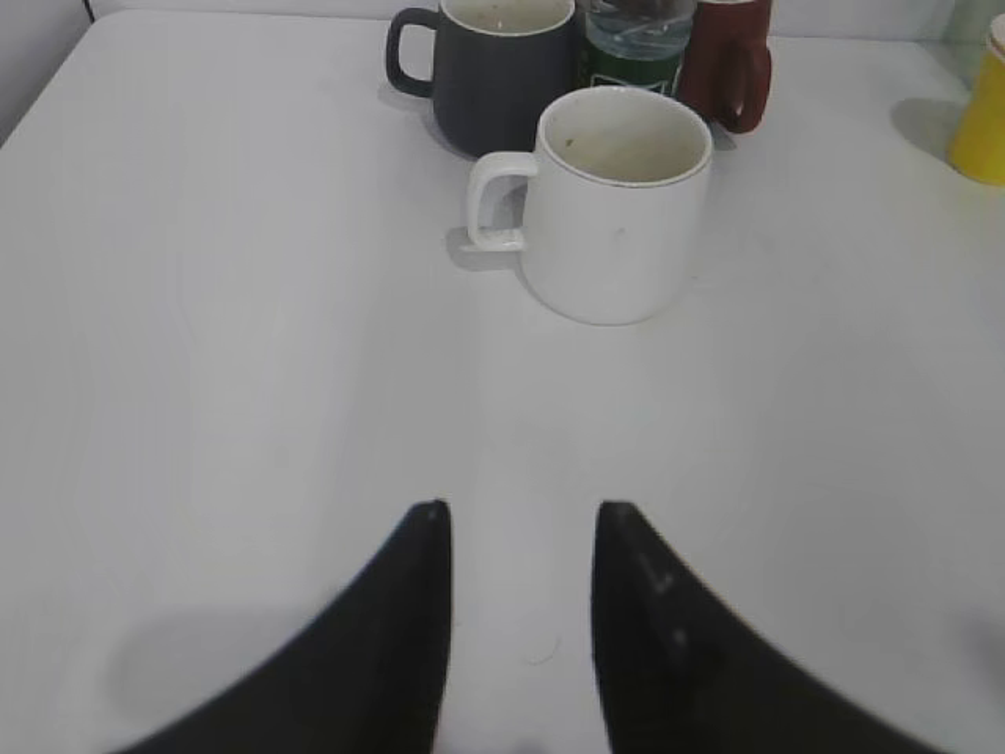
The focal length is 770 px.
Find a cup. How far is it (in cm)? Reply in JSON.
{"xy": [633, 252], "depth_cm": 36.0}
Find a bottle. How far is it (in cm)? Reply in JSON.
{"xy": [636, 38], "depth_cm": 41.8}
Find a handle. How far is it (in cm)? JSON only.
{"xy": [493, 165], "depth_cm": 36.5}
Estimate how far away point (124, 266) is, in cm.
40.7
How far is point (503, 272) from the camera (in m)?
0.42
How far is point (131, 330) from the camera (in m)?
0.38
